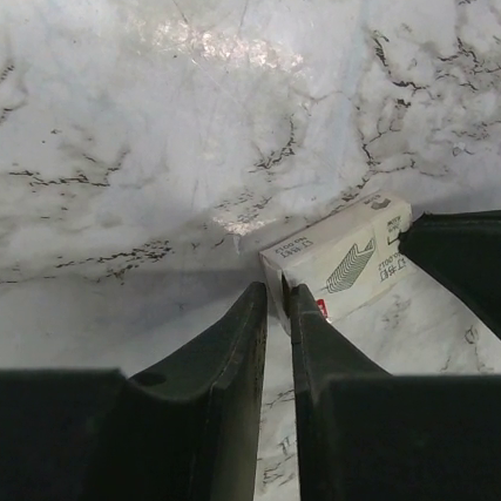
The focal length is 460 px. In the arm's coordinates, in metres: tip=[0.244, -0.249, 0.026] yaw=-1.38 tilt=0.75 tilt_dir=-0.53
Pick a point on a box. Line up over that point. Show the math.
Box: pixel (347, 259)
Where the gripper would land: (274, 292)
Offset right in the image: about 0.027 m
Offset up in the image: about 0.007 m
Image right, in the arm's axes = (cos(yaw), sin(yaw)) = (cos(-1.38), sin(-1.38)) = (0.190, -0.982)
Image up, in the arm's axes = (-sin(yaw), cos(yaw)) = (0.982, 0.190)
Move = offset right * image right + offset up * image up = 0.027 * (0.190, -0.982) + 0.007 * (0.982, 0.190) = (0.012, -0.025) m
Target = tip + move = (0.244, -0.249) + (0.012, -0.025) = (0.256, -0.274) m
Distance to move = sqrt(0.012^2 + (-0.025)^2) = 0.028 m
Lined up before moving (within 0.02 m)? 0.028 >= 0.02, so no
